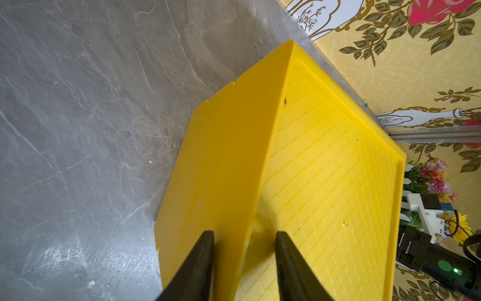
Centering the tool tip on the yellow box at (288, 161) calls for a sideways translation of 3 cm right.
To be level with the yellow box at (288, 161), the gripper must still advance 3 cm.
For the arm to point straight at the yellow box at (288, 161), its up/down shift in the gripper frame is 3 cm up.
